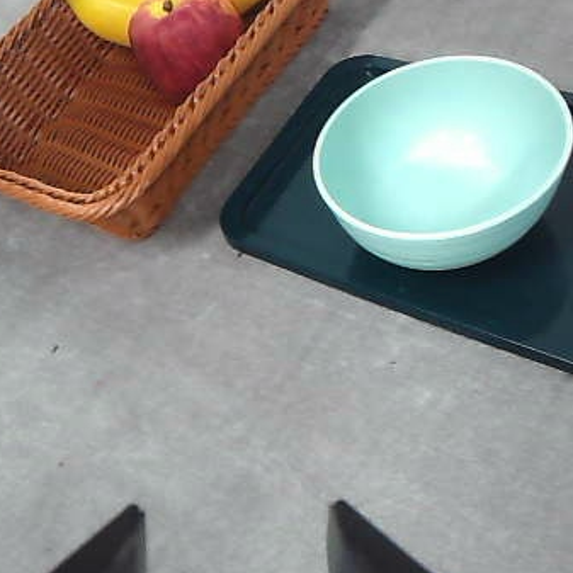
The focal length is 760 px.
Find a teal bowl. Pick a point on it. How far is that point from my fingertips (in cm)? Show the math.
Where the fingertips would meet: pixel (239, 528), depth: about 12.3 cm
Teal bowl: pixel (441, 160), depth: about 42.1 cm
Forward = object depth - fingertip depth = 42.1 - 12.3 = 29.8 cm
Right of the fingertips: about 11.3 cm
Down from the fingertips: about -13.1 cm
Distance = sqrt(forward^2 + right^2 + down^2) = sqrt(29.8^2 + 11.3^2 + (-13.1)^2) = 34.5 cm
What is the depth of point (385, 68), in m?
0.489
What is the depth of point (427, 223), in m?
0.413
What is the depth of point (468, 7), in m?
0.505
